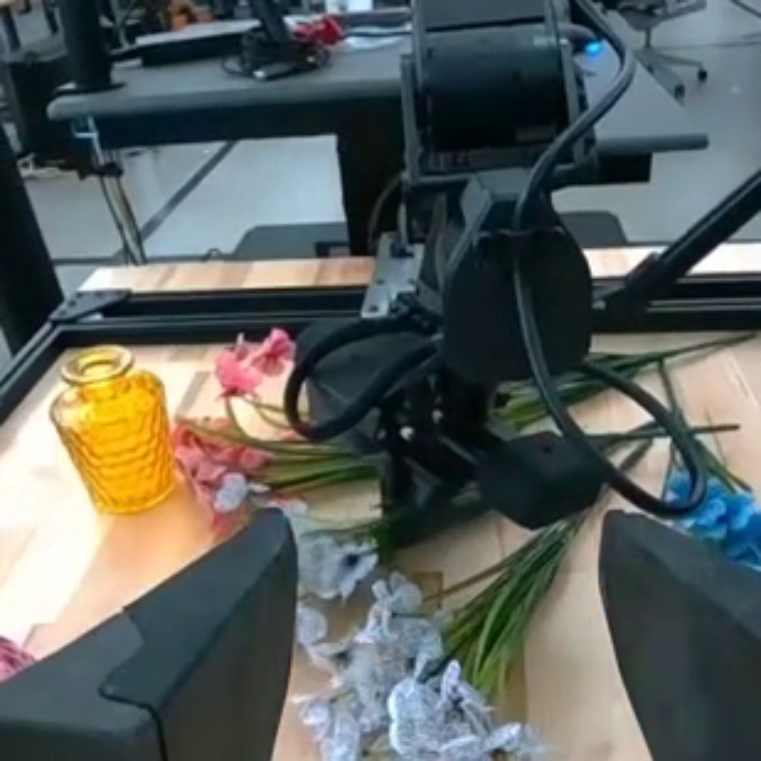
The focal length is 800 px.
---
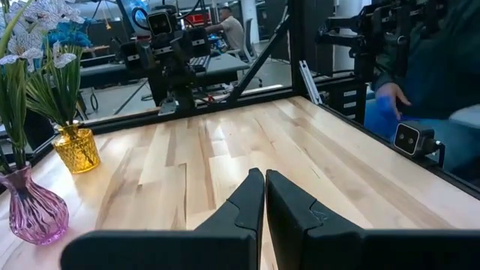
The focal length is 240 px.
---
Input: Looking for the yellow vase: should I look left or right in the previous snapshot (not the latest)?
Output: left
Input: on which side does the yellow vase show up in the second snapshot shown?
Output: left
